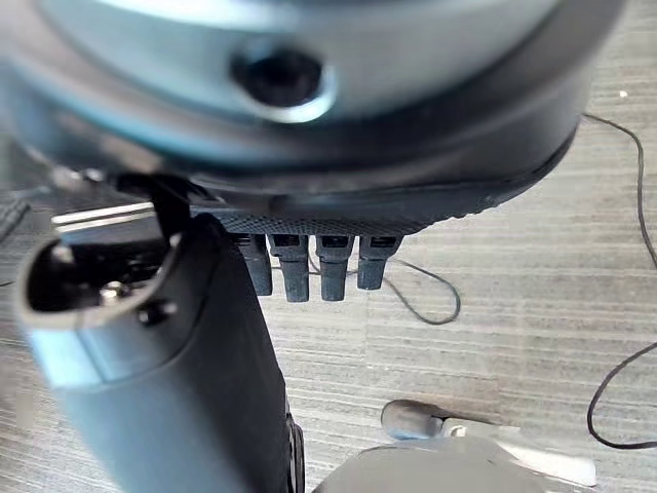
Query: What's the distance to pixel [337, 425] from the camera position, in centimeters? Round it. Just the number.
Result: 66
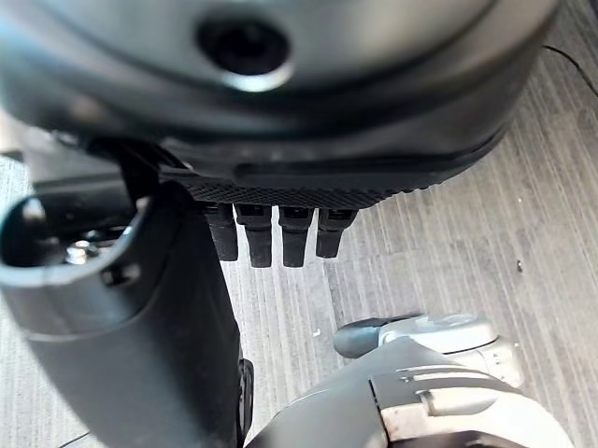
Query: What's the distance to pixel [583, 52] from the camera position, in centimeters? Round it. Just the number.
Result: 64
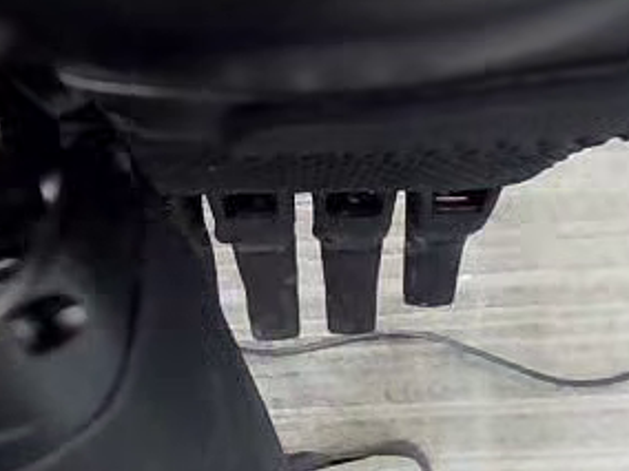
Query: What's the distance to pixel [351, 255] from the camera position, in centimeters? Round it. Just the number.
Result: 17
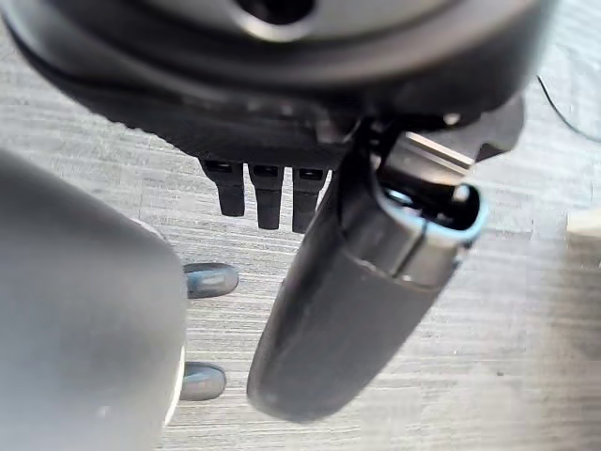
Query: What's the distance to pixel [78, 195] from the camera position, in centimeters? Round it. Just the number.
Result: 14
